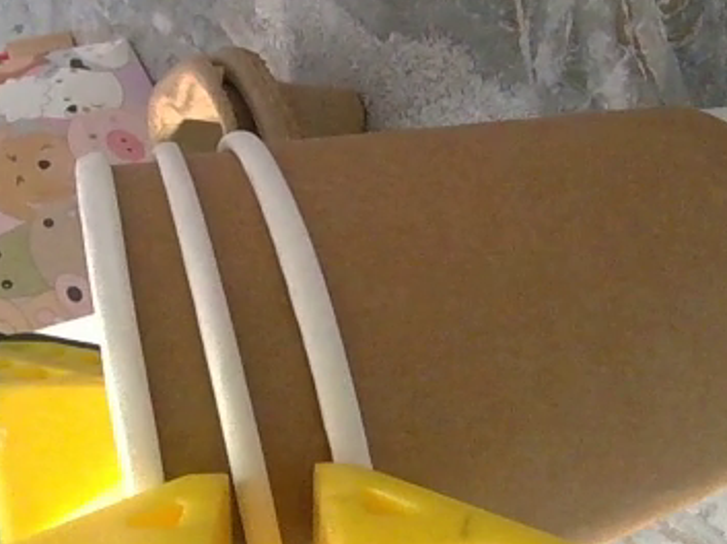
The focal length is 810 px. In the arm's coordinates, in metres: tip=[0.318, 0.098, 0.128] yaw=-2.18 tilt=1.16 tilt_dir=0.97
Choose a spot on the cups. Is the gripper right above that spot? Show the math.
Cups: pixel (550, 303)
Going straight down, the gripper lands at: (495, 425)
Gap right in the image ≈ -0.006 m, ignoring height (the point only appears right of the landing spot because of the viewpoint)
Gap up in the image ≈ 0.012 m
Image right, in the arm's axes = (cos(yaw), sin(yaw)) = (cos(-2.18), sin(-2.18)) = (-0.572, -0.820)
Image up, in the arm's axes = (-sin(yaw), cos(yaw)) = (0.820, -0.572)
Move = gap right × image right + gap up × image up = -0.006 × (-0.572, -0.820) + 0.012 × (0.820, -0.572) = (0.013, -0.002) m
Goal = tip + move = (0.318, 0.098) + (0.013, -0.002) = (0.331, 0.096) m
Length of the move = √(0.013² + (-0.002)²) = 0.013 m
Lined up (within 0.02 m)? 0.013 < 0.02, so yes
